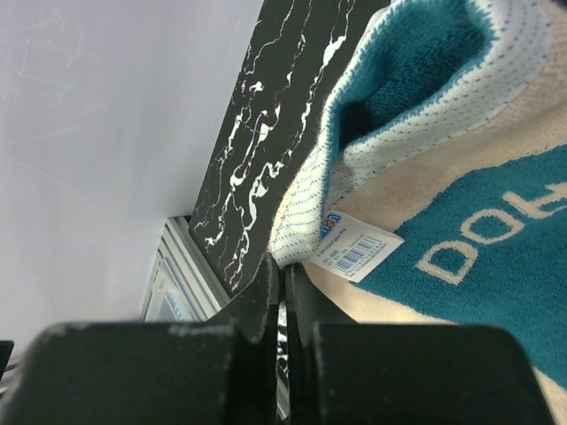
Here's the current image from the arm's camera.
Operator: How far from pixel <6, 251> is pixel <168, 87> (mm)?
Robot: The distance is about 293 millimeters.
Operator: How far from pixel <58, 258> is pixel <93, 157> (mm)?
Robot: The distance is about 177 millimeters.
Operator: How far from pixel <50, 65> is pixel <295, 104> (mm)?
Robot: The distance is about 235 millimeters.
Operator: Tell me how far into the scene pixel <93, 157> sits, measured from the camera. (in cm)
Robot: 41.1 centimeters or so.
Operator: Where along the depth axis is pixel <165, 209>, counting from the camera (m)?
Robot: 0.538 meters, roughly.
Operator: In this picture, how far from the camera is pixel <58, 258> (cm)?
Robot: 48.7 centimeters or so.
